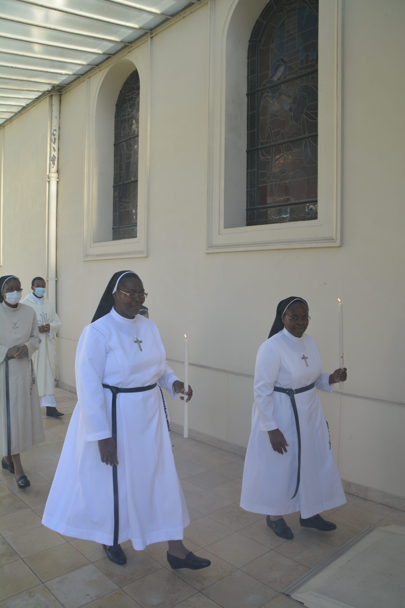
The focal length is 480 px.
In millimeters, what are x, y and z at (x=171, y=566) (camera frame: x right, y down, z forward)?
(-214, 1800, 3316)

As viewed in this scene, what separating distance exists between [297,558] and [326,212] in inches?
122

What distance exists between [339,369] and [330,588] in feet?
4.89

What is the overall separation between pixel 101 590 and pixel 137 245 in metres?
5.25

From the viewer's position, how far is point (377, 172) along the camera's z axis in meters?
4.48

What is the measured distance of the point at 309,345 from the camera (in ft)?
12.7

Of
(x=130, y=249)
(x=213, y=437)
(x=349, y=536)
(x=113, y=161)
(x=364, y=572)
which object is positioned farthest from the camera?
(x=113, y=161)

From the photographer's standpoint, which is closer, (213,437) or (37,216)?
(213,437)

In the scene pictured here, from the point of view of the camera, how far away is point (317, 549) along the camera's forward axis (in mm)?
3607

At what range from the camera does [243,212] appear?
641cm

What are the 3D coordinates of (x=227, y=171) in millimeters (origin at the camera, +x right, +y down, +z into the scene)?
(318, -1691, 6160)

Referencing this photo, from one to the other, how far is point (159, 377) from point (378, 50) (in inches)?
142

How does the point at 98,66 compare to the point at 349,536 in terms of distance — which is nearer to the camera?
the point at 349,536

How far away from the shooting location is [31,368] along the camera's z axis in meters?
5.13

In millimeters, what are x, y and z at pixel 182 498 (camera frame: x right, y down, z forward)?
(-136, 1343, 3344)

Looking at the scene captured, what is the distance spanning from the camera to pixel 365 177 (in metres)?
4.58

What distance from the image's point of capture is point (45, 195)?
10102 millimetres

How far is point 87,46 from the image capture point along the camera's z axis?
795 cm

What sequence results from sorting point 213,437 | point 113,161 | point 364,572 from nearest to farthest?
1. point 364,572
2. point 213,437
3. point 113,161

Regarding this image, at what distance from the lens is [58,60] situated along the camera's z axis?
27.2ft

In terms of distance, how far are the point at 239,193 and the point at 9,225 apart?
7.77 meters

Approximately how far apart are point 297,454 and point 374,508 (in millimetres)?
1262

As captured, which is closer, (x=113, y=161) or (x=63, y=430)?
(x=63, y=430)
